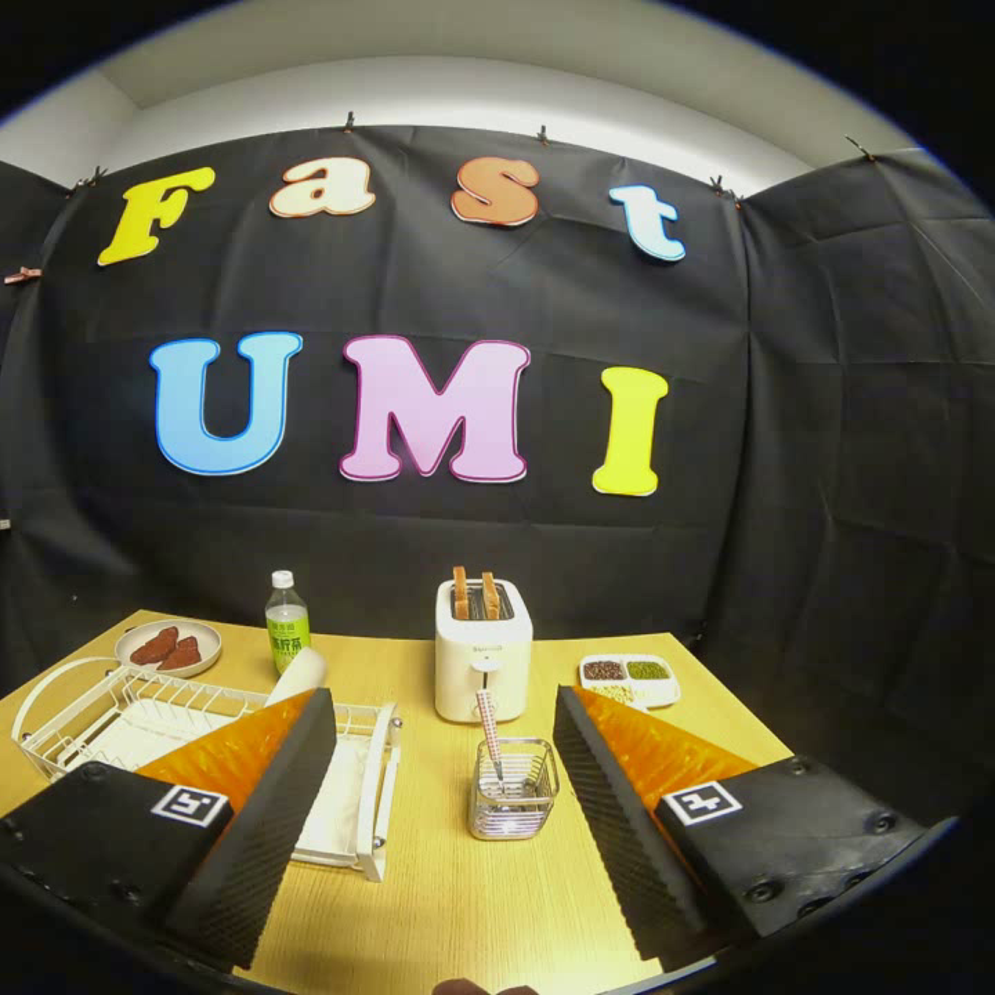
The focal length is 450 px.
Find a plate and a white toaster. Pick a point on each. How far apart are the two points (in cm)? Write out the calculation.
Plate: at (199, 630), depth ≈ 71.9 cm
White toaster: at (481, 644), depth ≈ 51.7 cm
Difference in the image plane ≈ 50.7 cm
Depth difference = 71.9 − 51.7 = 20.2 cm
Distance = √(difference in the image plane² + depth difference²) = √(50.7² + 20.2²) = 54.6 cm
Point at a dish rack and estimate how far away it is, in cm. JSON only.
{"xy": [144, 709], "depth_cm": 46.3}
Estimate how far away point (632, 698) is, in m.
0.573
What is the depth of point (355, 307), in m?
0.764
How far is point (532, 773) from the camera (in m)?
0.392
